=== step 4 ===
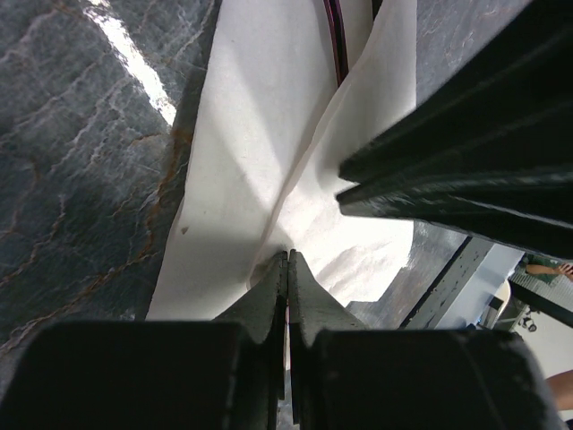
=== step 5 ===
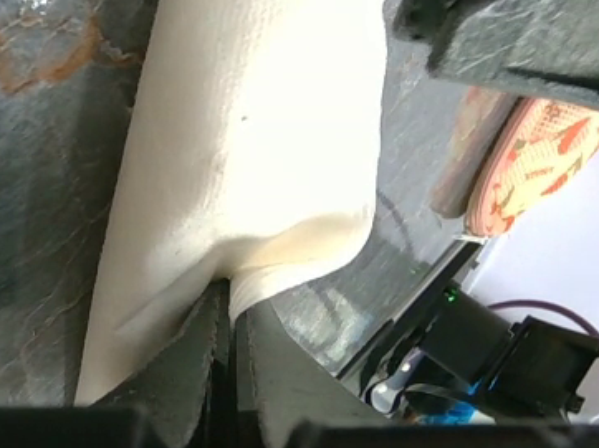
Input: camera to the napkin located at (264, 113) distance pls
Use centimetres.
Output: 10.7 cm
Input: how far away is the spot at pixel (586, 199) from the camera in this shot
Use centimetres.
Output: 77.0 cm
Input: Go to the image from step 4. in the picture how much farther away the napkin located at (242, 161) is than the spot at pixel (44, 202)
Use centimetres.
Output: 3.4 cm
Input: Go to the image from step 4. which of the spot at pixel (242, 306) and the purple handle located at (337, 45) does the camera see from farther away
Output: The purple handle located at (337, 45)
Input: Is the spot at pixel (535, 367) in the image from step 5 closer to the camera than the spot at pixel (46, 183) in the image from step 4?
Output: No
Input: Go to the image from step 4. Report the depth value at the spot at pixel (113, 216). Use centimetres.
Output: 9.2 cm
